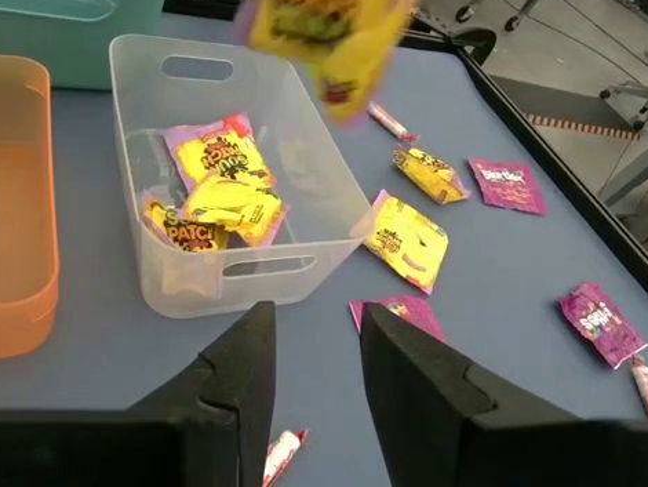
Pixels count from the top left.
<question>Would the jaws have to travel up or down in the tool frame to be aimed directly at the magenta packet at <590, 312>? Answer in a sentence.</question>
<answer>For pointing at the magenta packet at <590, 312>, the required vertical shift in the gripper frame is down.</answer>
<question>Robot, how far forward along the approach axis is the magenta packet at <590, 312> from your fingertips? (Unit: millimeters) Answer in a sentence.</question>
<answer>Along the tool axis, the magenta packet at <590, 312> sits beyond the tool tip by 257 mm.</answer>
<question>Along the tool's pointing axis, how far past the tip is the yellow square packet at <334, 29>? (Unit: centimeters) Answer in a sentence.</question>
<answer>The forward offset of the yellow square packet at <334, 29> from the gripper's fingertips along the tool axis is 7.1 cm.</answer>
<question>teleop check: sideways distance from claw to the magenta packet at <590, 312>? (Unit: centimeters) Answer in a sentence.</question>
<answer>Seen from the wrist camera, the magenta packet at <590, 312> is offset from the fingertips by 26.9 cm to the right.</answer>
